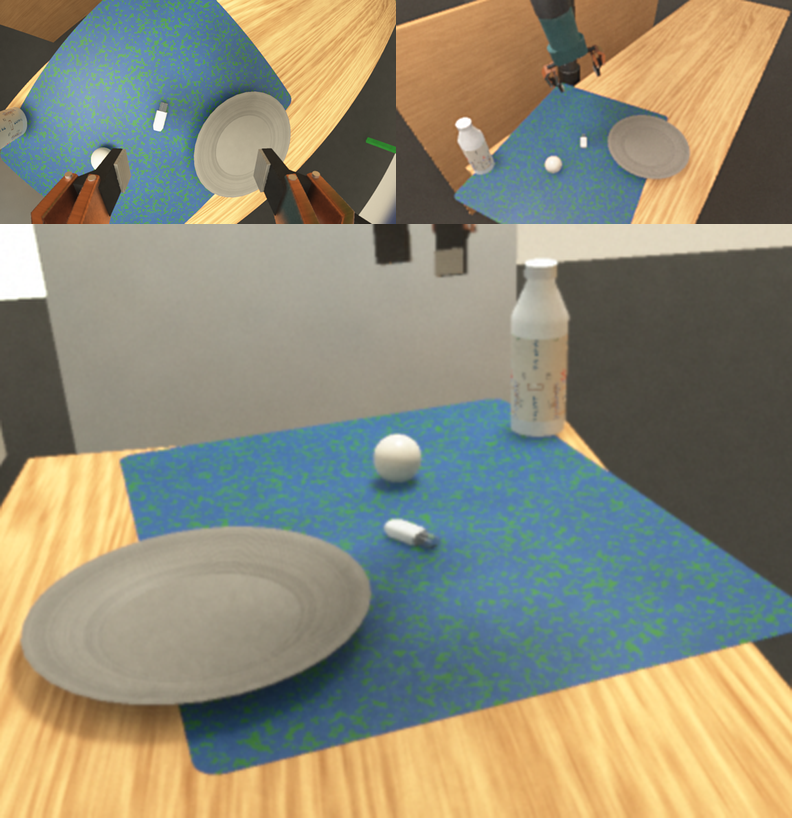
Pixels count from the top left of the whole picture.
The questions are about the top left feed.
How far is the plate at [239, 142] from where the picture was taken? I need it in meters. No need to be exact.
It's 0.38m away.
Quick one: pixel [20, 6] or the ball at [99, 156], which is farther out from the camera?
Pixel [20, 6] lies farther out.
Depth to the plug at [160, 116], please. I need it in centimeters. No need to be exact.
31cm.
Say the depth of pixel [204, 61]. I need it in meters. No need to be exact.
The depth is 0.33m.
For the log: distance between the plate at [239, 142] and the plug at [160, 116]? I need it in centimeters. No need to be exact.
They're about 17cm apart.
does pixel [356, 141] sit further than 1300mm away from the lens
yes
